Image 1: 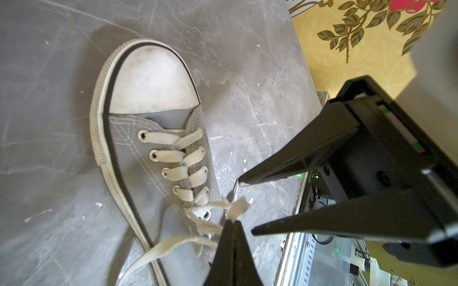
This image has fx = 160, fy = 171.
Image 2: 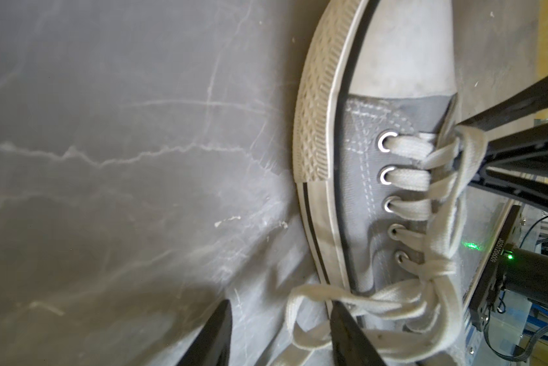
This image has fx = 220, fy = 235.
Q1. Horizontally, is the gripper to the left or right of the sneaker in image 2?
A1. Left.

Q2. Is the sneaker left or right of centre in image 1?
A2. Left.

